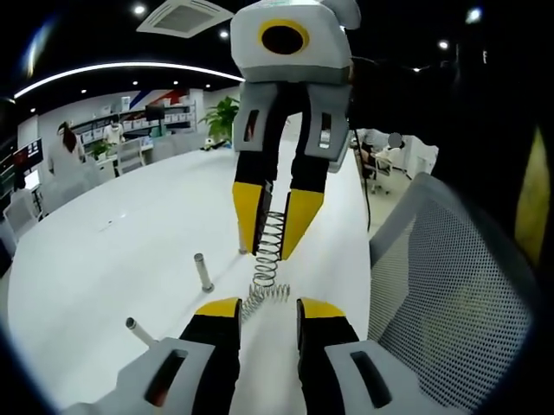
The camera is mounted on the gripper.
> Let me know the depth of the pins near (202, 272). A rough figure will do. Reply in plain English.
From where the picture was taken, the pins near (202, 272) are about 8 in away.
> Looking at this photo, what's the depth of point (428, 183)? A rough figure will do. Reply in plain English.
The photo places point (428, 183) at a depth of 8 in.
